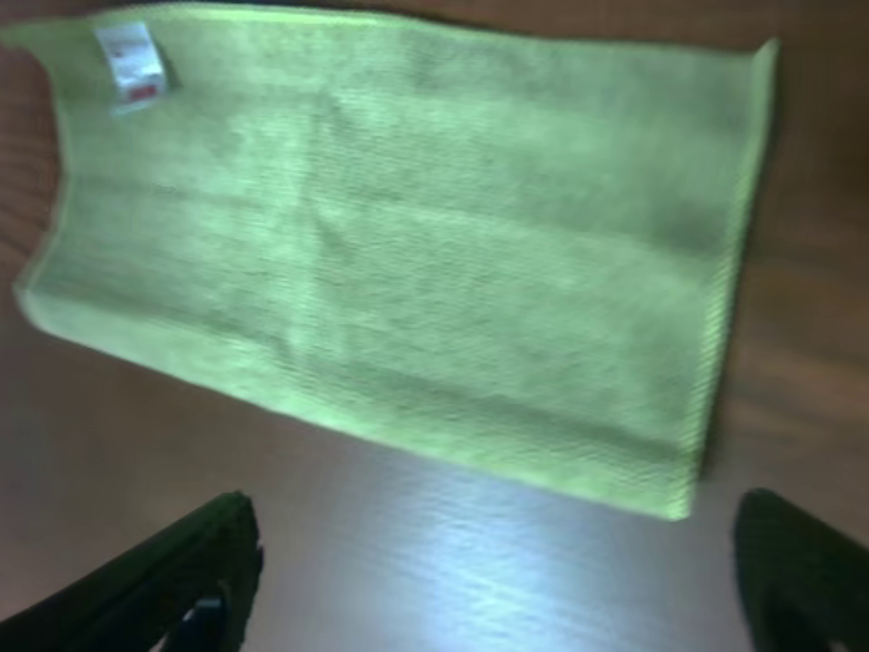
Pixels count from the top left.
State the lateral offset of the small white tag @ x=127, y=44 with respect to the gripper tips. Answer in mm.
171 millimetres to the left, more or less.
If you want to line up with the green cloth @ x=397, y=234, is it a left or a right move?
Going by the photo, left.
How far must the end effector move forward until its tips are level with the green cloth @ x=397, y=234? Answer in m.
The green cloth @ x=397, y=234: 0.151 metres.
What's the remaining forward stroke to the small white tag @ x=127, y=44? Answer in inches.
Around 9.1 inches to go.
